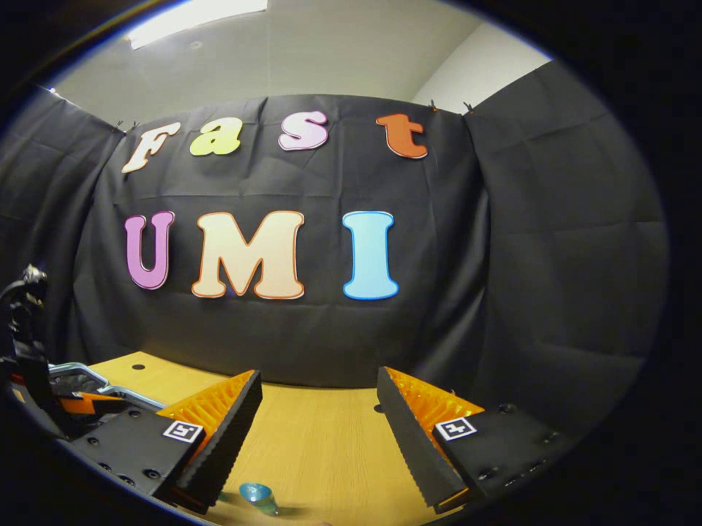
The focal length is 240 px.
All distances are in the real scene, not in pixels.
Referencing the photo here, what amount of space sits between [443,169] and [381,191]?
310 mm

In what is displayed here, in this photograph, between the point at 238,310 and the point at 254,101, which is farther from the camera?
the point at 254,101

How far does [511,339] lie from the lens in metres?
0.651

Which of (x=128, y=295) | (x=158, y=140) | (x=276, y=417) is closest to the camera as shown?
(x=276, y=417)

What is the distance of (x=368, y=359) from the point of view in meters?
0.710

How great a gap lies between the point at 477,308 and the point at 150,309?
123.4 cm

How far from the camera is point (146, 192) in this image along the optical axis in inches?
24.96

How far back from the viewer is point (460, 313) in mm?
797

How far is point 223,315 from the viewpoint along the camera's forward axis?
0.652m

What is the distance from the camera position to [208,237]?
0.663 metres

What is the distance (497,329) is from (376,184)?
0.754 meters

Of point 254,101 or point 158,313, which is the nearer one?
point 158,313

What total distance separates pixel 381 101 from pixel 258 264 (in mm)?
1005

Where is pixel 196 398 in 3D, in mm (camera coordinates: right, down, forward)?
(-81, 85, 86)

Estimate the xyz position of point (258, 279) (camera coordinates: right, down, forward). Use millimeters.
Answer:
(-290, 58, 692)

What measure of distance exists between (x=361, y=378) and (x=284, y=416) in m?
0.309

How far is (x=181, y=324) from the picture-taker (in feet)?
2.015

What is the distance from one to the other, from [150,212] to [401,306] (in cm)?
101.0

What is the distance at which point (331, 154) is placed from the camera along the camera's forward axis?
785mm

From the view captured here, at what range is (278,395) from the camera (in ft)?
1.896

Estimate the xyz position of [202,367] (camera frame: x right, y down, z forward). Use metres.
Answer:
(-0.505, 0.420, 0.618)

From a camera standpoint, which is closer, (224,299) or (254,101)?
(224,299)

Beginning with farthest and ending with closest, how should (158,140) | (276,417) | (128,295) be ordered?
(158,140)
(128,295)
(276,417)
